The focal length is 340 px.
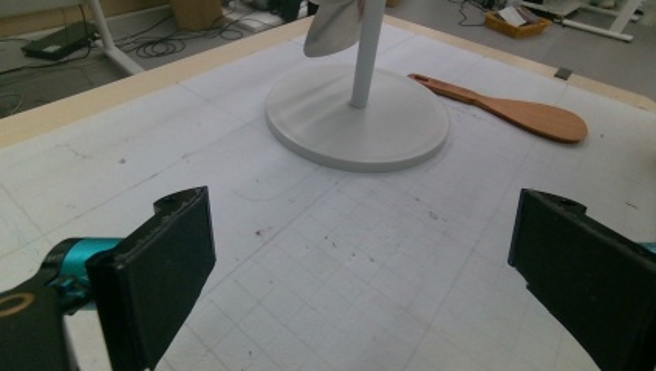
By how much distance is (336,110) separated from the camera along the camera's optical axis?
0.37 metres

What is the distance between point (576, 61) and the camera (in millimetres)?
2070

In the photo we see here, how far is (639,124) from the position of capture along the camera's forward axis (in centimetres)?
42.6

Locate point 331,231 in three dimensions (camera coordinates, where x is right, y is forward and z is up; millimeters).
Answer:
(3, 267, -36)

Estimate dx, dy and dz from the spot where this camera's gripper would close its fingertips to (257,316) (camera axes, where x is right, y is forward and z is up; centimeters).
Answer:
(-5.5, 10.0, -7.6)

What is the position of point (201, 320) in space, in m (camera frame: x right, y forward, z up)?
(-0.079, 0.209, -0.085)

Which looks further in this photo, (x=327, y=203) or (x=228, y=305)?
(x=327, y=203)

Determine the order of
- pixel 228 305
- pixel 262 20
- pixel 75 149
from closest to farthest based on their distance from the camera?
1. pixel 228 305
2. pixel 75 149
3. pixel 262 20

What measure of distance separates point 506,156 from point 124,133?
39.5 cm

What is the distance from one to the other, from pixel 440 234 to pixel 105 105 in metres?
0.38

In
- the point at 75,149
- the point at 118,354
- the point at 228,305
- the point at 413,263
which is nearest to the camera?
the point at 118,354

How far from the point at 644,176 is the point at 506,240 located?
0.673 ft

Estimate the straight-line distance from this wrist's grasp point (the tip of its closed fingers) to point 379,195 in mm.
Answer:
190

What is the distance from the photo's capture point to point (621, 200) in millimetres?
319

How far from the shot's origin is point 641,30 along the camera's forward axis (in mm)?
2609

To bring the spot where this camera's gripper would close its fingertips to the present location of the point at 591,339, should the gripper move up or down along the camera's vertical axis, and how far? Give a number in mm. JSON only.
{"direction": "down", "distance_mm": 23}

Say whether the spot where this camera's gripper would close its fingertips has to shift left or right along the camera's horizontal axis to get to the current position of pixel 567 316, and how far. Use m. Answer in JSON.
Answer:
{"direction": "right", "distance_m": 0.042}

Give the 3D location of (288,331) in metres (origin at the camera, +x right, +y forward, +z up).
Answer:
(-0.025, 0.208, -0.091)

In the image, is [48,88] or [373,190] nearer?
[373,190]

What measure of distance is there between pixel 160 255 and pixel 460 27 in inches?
107.80

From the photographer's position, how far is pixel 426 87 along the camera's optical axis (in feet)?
1.44

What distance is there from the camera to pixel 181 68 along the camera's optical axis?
45.0 cm

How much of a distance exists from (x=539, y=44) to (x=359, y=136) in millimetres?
2517

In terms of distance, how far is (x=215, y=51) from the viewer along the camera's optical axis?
496 millimetres

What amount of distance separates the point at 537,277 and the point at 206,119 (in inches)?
13.69

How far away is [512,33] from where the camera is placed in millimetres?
2218

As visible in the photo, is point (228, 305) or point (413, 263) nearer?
point (228, 305)
